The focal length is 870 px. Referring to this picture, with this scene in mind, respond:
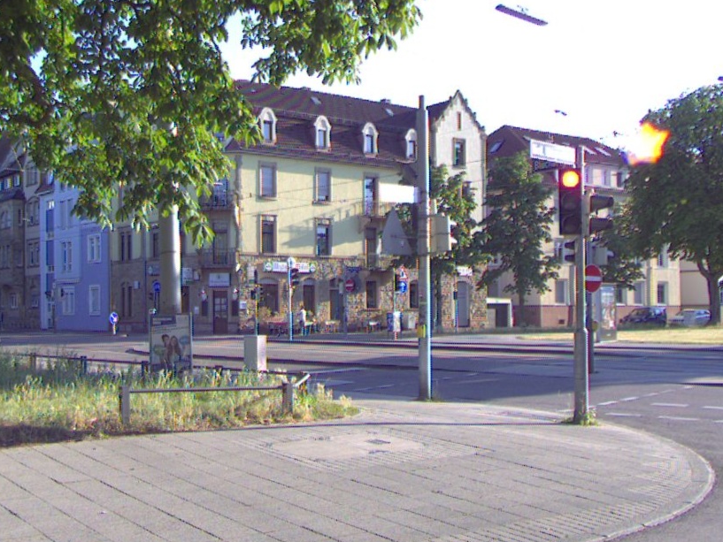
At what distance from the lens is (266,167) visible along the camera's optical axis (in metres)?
57.1

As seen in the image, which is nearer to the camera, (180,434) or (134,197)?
(180,434)

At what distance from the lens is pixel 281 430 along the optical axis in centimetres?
856

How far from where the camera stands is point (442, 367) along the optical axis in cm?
1977

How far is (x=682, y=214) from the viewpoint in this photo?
61.0 meters

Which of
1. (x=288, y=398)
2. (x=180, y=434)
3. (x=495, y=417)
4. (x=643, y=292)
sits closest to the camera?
(x=180, y=434)

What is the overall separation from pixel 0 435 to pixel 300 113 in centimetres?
5427

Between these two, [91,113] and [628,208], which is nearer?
[91,113]

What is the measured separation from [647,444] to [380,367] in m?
11.0

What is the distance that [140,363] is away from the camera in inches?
521

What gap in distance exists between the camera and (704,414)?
1238cm

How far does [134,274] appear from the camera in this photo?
60.6m

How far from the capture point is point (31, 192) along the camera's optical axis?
7447 centimetres

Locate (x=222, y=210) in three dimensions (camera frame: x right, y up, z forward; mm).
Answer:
(-8918, 3716, 55110)

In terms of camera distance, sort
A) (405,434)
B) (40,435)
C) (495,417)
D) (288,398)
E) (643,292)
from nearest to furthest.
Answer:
(40,435) → (405,434) → (288,398) → (495,417) → (643,292)

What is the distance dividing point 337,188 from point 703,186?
84.0ft

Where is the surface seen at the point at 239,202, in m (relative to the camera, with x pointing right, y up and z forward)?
(-7.88, 4.21, 55.42)

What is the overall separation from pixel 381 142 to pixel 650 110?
1815 cm

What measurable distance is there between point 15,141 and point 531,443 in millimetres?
8178

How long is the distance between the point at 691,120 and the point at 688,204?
7119 mm

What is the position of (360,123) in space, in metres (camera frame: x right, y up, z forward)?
(-0.27, 10.04, 62.70)

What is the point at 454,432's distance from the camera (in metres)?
9.10

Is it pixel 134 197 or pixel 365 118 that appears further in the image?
pixel 365 118
